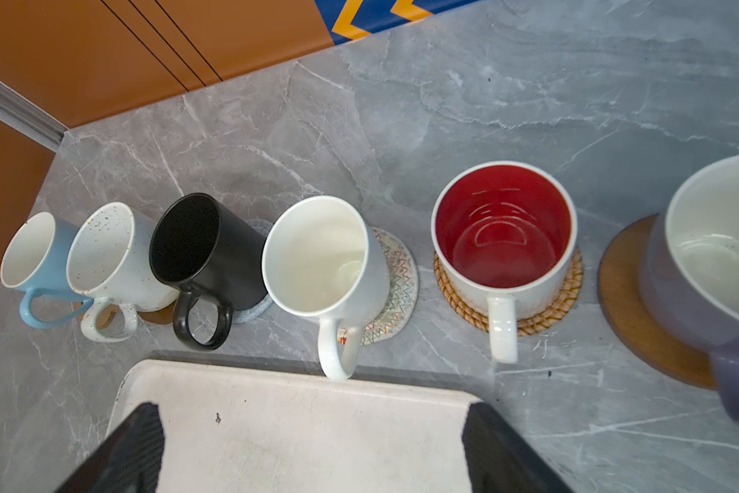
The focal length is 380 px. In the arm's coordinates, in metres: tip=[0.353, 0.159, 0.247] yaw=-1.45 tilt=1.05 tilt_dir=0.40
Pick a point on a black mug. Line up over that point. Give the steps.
Black mug: pixel (224, 249)
Going straight down, the gripper lands at: (451, 431)
Error right in the image ~ -0.152 m
Error up in the image ~ 0.127 m
Image right, in the arm's axes = (cos(yaw), sin(yaw)) = (cos(-1.45), sin(-1.45)) = (0.121, -0.993)
Image up, in the arm's axes = (-sin(yaw), cos(yaw)) = (0.993, 0.121)
Move = error right * image right + error up * image up = -0.152 * (0.121, -0.993) + 0.127 * (0.993, 0.121) = (0.108, 0.166) m
Goal = tip + move = (0.353, 0.159) + (0.108, 0.166) = (0.461, 0.325) m
Length of the move = sqrt(0.108**2 + 0.166**2) = 0.198 m
Already lined up (within 0.02 m)? 0.198 >= 0.02, so no
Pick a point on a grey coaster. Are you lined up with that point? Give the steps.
Grey coaster: pixel (250, 312)
Going straight down, the gripper lands at: (451, 431)
Error right in the image ~ -0.182 m
Error up in the image ~ 0.102 m
Image right, in the arm's axes = (cos(yaw), sin(yaw)) = (cos(-1.45), sin(-1.45)) = (0.121, -0.993)
Image up, in the arm's axes = (-sin(yaw), cos(yaw)) = (0.993, 0.121)
Move = error right * image right + error up * image up = -0.182 * (0.121, -0.993) + 0.102 * (0.993, 0.121) = (0.079, 0.193) m
Goal = tip + move = (0.353, 0.159) + (0.079, 0.193) = (0.432, 0.352) m
Length of the move = sqrt(0.079**2 + 0.193**2) = 0.209 m
Lined up (within 0.02 m)? 0.209 >= 0.02, so no
